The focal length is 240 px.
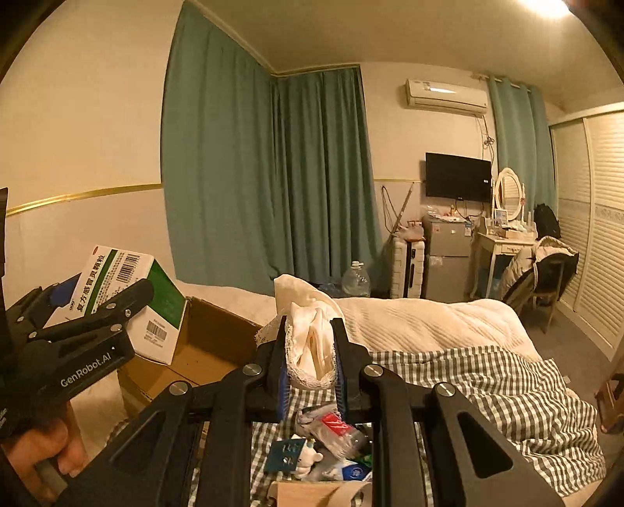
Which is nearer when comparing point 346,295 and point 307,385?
point 307,385

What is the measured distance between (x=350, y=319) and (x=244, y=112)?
178.5 centimetres

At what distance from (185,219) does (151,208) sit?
256 mm

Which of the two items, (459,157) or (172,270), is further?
(459,157)

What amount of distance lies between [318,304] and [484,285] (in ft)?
7.913

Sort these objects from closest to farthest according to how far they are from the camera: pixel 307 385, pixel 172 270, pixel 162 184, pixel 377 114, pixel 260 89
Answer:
1. pixel 307 385
2. pixel 162 184
3. pixel 172 270
4. pixel 260 89
5. pixel 377 114

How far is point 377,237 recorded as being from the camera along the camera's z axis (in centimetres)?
233.9

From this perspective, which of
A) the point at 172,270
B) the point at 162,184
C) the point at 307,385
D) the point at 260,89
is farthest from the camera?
the point at 260,89

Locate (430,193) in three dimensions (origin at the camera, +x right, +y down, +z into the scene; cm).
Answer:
(115.2, -65.8, 207.5)

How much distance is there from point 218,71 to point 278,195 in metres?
1.423

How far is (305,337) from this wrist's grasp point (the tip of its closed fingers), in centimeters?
2.1

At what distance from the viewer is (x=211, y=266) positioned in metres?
1.404

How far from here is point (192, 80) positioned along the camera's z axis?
983 mm

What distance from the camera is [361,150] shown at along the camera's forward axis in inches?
85.37

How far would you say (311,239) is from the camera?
8.470ft

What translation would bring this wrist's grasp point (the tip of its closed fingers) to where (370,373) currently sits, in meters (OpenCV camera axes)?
(0.019, 0.002, -0.054)

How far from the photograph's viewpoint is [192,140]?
3.653 ft

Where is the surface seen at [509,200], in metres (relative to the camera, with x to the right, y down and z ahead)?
(2.037, -0.630, 1.802)

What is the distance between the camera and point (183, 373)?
1.455ft

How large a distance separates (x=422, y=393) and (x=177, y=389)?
0.083 m

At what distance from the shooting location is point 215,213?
1.422 m

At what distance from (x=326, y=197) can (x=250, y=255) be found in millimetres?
1059

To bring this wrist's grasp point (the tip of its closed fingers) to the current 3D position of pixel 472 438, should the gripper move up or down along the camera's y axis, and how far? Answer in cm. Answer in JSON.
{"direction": "down", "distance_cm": 1.7}

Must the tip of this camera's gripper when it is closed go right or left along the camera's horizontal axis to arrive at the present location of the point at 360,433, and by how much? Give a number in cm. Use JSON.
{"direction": "right", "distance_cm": 8.1}

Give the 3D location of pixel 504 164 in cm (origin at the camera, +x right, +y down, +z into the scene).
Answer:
(198.9, -100.1, 174.8)

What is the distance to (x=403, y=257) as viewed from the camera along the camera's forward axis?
76.18 inches
